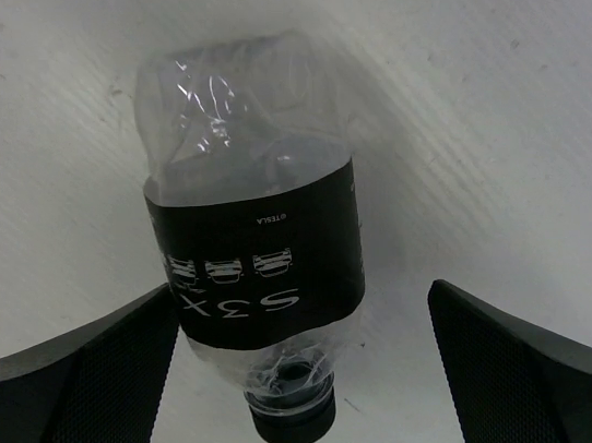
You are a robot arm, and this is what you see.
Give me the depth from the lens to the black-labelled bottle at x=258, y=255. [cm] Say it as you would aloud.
eleven centimetres

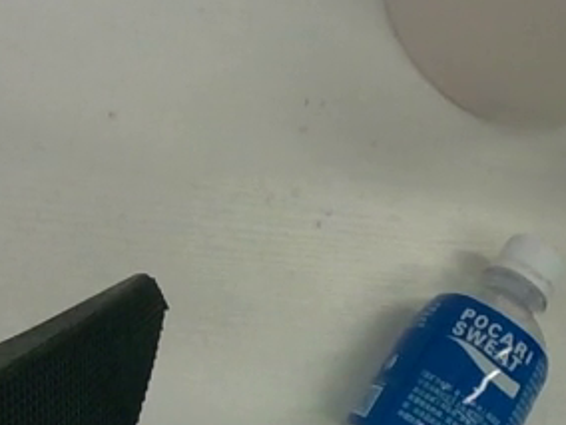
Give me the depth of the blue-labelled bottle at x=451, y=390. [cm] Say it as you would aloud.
thirty centimetres

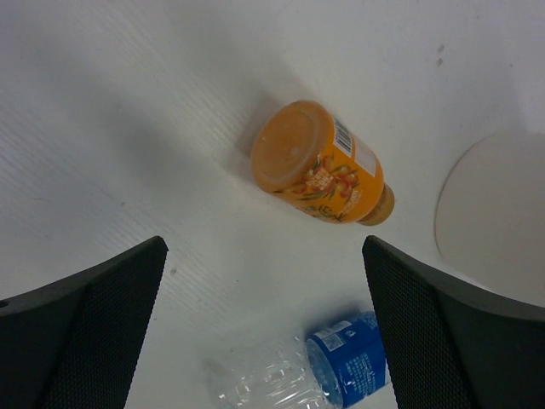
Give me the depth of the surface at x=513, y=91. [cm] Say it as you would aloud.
thirty-four centimetres

